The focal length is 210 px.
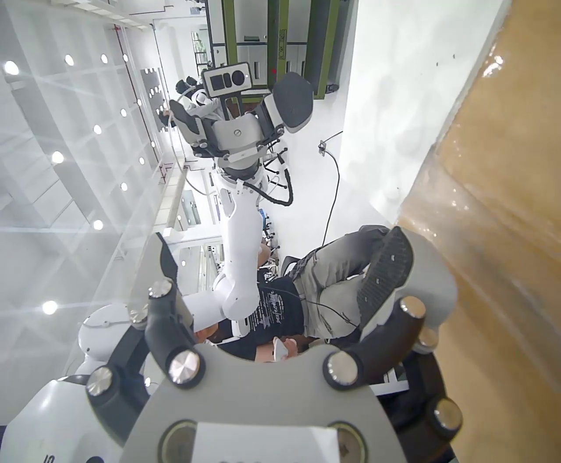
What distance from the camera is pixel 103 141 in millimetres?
4503

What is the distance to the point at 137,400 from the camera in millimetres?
60

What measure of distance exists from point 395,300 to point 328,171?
1817 millimetres

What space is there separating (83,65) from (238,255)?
254.92 inches

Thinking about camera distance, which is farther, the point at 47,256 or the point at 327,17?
the point at 47,256

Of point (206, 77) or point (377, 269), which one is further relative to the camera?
point (206, 77)

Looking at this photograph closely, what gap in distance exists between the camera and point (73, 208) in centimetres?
388.2

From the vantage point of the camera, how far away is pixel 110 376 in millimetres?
60

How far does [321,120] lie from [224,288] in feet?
5.746

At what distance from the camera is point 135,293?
3.33 inches

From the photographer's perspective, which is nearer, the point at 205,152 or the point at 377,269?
the point at 377,269

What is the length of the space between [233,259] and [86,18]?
23.821ft

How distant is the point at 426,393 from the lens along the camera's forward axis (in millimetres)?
60

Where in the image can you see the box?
(504,197)

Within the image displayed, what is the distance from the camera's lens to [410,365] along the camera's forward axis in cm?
6.9

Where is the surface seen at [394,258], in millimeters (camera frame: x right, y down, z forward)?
(45, 13, 79)

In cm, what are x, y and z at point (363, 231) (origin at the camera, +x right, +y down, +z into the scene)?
(35.4, 2.8, 84.0)

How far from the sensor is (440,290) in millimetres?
68
